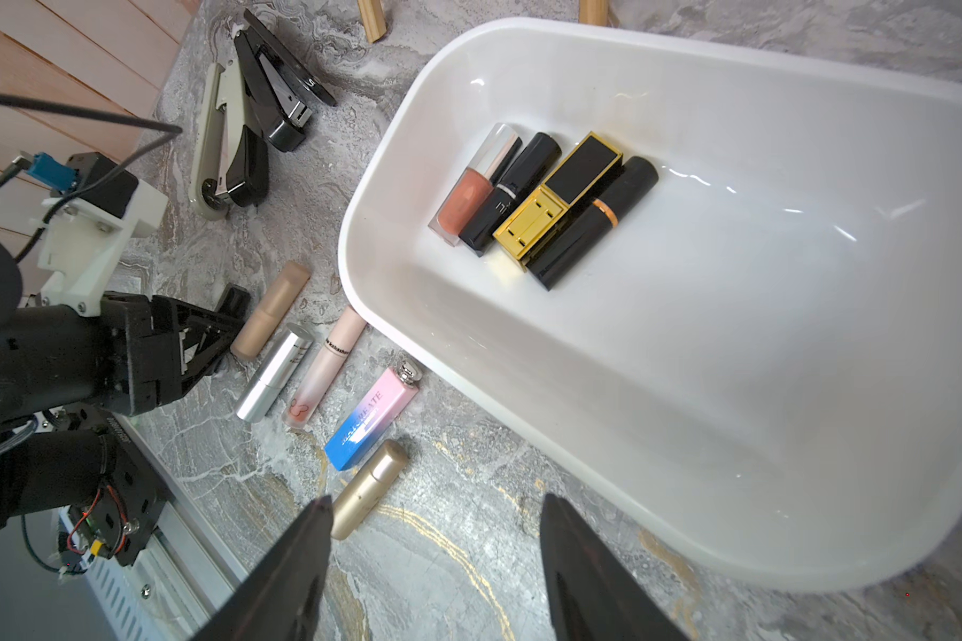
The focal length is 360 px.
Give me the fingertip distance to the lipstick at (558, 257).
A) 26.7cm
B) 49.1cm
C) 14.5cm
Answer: C
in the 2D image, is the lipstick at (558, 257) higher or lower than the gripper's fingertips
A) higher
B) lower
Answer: A
